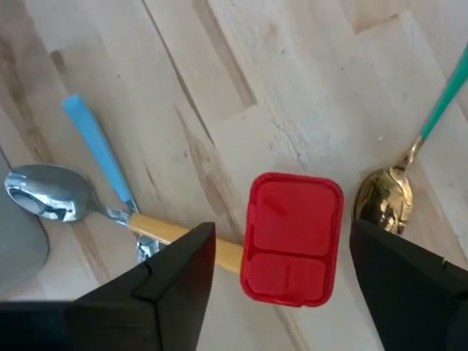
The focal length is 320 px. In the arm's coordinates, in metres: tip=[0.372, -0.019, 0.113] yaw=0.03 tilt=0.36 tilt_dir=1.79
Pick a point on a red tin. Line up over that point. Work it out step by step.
Red tin: pixel (292, 237)
Where the gripper would land: (282, 217)
Error right in the picture ≈ 0.005 m
Error up in the picture ≈ -0.010 m
Picture right, in the arm's axes = (cos(yaw), sin(yaw)) = (cos(0.03), sin(0.03)) = (1.000, 0.030)
Picture up, in the arm's axes = (-sin(yaw), cos(yaw)) = (-0.030, 1.000)
Move = error right × picture right + error up × picture up = 0.005 × (1.000, 0.030) + (-0.010) × (-0.030, 1.000) = (0.005, -0.010) m
Goal = tip + move = (0.372, -0.019) + (0.005, -0.010) = (0.377, -0.029) m
Distance to move = √(0.005² + (-0.010)²) = 0.011 m
Lined up to begin with (within 0.02 m)? 0.011 < 0.02, so yes
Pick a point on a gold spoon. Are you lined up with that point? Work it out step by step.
Gold spoon: pixel (384, 199)
Where the gripper would land: (282, 217)
Error right in the picture ≈ 0.069 m
Error up in the picture ≈ 0.006 m
Picture right, in the arm's axes = (cos(yaw), sin(yaw)) = (cos(0.03), sin(0.03)) = (1.000, 0.030)
Picture up, in the arm's axes = (-sin(yaw), cos(yaw)) = (-0.030, 1.000)
Move = error right × picture right + error up × picture up = 0.069 × (1.000, 0.030) + 0.006 × (-0.030, 1.000) = (0.069, 0.008) m
Goal = tip + move = (0.372, -0.019) + (0.069, 0.008) = (0.441, -0.011) m
Distance to move = √(0.069² + 0.008²) = 0.069 m
Lined up (within 0.02 m)? 0.069 ≥ 0.02, so no
